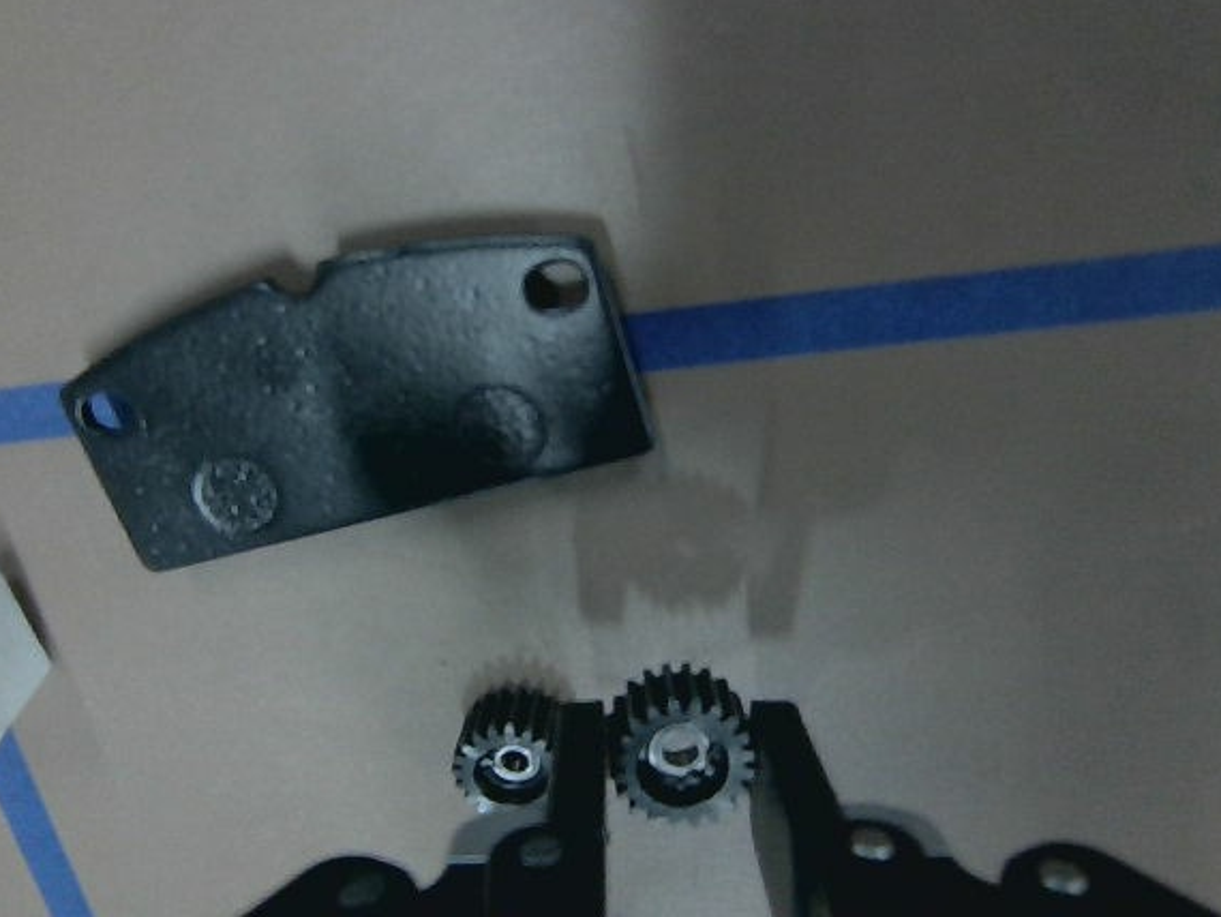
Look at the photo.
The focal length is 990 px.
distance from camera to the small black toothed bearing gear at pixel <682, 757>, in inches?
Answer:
Seen from the camera, the small black toothed bearing gear at pixel <682, 757> lies at a depth of 6 inches.
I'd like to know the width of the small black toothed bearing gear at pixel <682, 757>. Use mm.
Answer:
From the image, the width of the small black toothed bearing gear at pixel <682, 757> is estimated at 21 millimetres.
